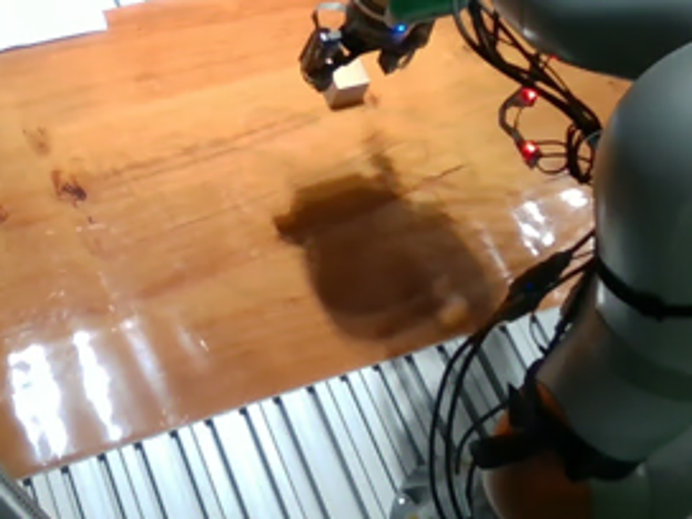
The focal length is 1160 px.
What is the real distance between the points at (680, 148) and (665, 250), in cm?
7.5
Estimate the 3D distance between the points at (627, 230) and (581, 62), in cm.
16.4
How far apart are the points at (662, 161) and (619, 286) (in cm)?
14.4
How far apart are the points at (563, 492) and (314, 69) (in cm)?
53.3
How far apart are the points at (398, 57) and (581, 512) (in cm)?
57.3
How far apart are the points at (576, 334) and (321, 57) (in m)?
0.452
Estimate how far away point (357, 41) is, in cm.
124.8
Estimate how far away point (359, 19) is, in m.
1.207
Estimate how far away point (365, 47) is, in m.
1.249
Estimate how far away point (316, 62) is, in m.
1.255
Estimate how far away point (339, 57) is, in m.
1.270
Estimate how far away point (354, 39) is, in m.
1.242
